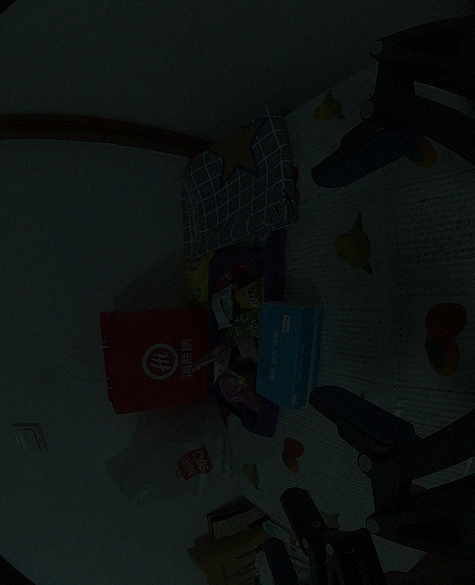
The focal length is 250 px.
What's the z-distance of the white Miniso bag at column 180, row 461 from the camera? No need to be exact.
19in.
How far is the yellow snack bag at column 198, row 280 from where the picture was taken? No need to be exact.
24in.
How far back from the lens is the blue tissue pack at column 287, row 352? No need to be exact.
14in.
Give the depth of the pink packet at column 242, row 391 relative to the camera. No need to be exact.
18in.
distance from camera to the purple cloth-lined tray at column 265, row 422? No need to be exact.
17in.
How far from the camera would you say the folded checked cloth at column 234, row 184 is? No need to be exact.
20in.
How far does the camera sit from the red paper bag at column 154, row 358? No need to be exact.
21in.
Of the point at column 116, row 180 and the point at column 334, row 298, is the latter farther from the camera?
No.
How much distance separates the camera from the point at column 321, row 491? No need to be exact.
13in.
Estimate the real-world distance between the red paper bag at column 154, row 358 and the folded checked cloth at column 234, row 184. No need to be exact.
17in.
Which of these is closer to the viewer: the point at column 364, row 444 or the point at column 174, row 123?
The point at column 364, row 444.
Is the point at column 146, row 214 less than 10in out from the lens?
No.
